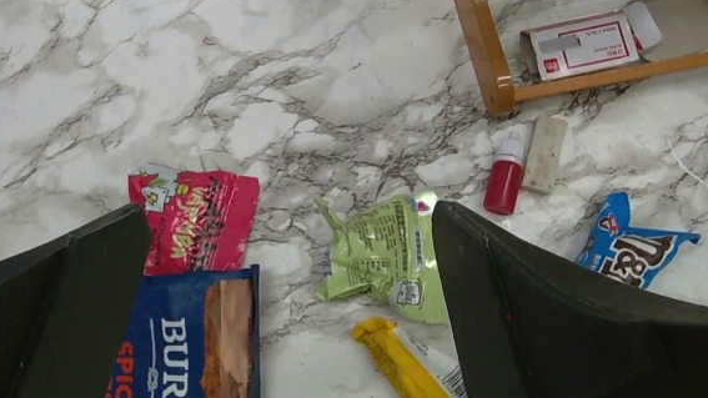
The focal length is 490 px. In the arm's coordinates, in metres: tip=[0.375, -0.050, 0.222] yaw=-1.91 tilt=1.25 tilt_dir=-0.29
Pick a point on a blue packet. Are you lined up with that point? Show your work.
Blue packet: pixel (623, 252)
Spot straight below the gripper: (342, 281)
Error right in the picture ≈ 0.167 m
Error up in the picture ≈ 0.009 m
Picture right, in the arm's axes = (cos(yaw), sin(yaw)) = (cos(-1.91), sin(-1.91)) = (-0.333, -0.943)
Picture up, in the arm's axes = (-sin(yaw), cos(yaw)) = (0.943, -0.333)
Move = error right * picture right + error up * picture up = 0.167 * (-0.333, -0.943) + 0.009 * (0.943, -0.333) = (-0.047, -0.160) m
New position = tip + move = (0.375, -0.050) + (-0.047, -0.160) = (0.328, -0.210) m
Length of the move = sqrt((-0.047)^2 + (-0.160)^2) = 0.167 m
Lined up (within 0.02 m)? 0.167 >= 0.02, so no
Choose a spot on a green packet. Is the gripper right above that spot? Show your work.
Green packet: pixel (381, 255)
Spot straight below the gripper: (342, 281)
Error right in the picture ≈ 0.025 m
Error up in the picture ≈ 0.015 m
Picture right, in the arm's axes = (cos(yaw), sin(yaw)) = (cos(-1.91), sin(-1.91)) = (-0.333, -0.943)
Picture up, in the arm's axes = (-sin(yaw), cos(yaw)) = (0.943, -0.333)
Move = error right * picture right + error up * picture up = 0.025 * (-0.333, -0.943) + 0.015 * (0.943, -0.333) = (0.006, -0.029) m
New position = tip + move = (0.375, -0.050) + (0.006, -0.029) = (0.381, -0.079) m
Length of the move = sqrt(0.006^2 + (-0.029)^2) = 0.030 m
Lined up (within 0.02 m)? 0.030 >= 0.02, so no
